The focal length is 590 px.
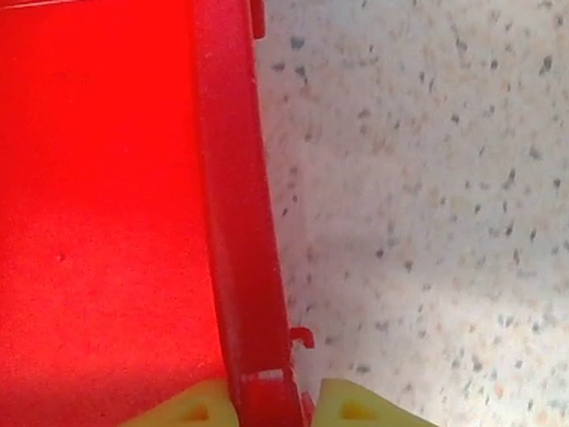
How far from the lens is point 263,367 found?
84mm

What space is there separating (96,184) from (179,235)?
0.03 meters

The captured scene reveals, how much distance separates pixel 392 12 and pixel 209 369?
11.4 cm

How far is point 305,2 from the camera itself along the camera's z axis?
17.6 centimetres

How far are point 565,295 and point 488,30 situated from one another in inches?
3.06

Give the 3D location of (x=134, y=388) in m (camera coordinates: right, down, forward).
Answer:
(-0.040, 0.046, 0.155)

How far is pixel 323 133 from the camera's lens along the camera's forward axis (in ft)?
0.56

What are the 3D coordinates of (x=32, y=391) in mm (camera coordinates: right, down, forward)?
(-68, 48, 156)

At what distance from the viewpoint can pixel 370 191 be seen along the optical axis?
0.552 feet

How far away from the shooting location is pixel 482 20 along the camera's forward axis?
171 mm

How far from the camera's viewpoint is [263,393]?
8.3cm

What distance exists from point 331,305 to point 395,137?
51 millimetres

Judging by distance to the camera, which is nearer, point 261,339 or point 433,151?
point 261,339

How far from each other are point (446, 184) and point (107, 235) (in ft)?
0.32

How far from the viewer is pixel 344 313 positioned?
0.17m

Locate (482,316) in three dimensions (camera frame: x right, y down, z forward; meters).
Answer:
(0.054, 0.028, 0.163)

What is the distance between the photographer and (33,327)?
0.520ft

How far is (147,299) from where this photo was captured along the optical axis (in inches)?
6.26

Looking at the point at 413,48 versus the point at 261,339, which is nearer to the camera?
the point at 261,339

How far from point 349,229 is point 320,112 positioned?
3.5 centimetres

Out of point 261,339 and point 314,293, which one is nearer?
point 261,339
